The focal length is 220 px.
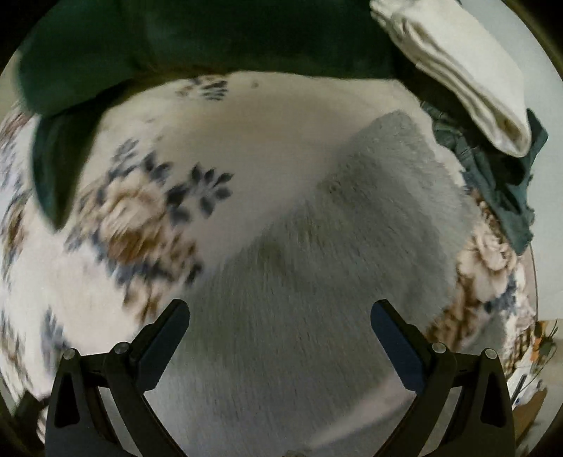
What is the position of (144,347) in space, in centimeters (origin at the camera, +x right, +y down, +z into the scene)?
(-5.9, 4.8, 7.0)

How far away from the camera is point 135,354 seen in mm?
65

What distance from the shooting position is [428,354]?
6.5cm

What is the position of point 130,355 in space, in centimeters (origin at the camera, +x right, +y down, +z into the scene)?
(-6.3, 5.0, 6.3)

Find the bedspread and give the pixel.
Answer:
(123,210)

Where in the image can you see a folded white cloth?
(457, 66)

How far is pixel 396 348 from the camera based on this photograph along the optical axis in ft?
0.282

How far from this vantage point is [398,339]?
0.086 meters

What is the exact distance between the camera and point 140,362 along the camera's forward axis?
0.063 metres

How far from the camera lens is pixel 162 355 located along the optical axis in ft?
0.270

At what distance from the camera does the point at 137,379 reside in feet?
0.187

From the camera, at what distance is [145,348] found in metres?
0.071

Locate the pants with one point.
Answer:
[352, 246]

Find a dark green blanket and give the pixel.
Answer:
(175, 42)
